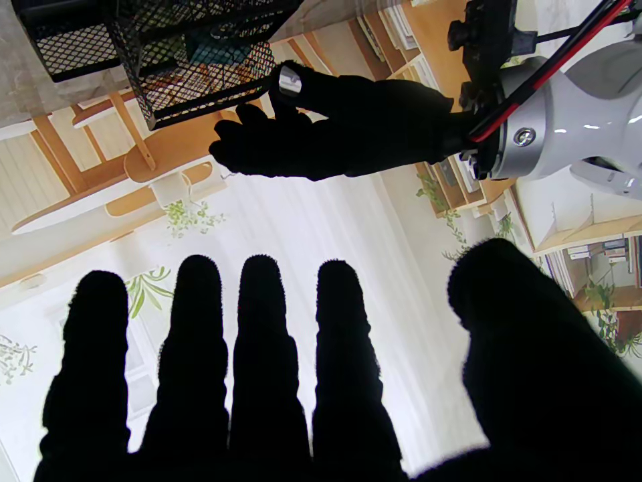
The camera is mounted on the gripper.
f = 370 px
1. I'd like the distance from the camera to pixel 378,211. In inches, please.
22.2 inches
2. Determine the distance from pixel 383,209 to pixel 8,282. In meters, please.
0.514 meters
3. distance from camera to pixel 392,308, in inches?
22.0 inches
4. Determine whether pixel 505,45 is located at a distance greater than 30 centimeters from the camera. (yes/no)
no
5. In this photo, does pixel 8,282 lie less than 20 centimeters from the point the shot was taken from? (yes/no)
no
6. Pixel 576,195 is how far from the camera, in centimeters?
82.8 centimeters
